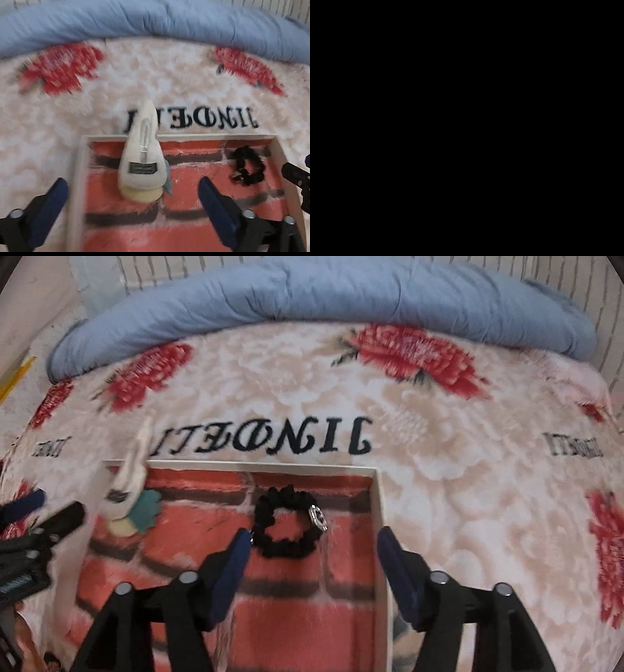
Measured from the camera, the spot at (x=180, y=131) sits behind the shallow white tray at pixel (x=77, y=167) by 9 cm.
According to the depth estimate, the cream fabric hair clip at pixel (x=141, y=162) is 19 cm from the camera.
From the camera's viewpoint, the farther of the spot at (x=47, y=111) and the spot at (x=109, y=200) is the spot at (x=47, y=111).
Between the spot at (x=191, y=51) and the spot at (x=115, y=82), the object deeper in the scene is the spot at (x=191, y=51).
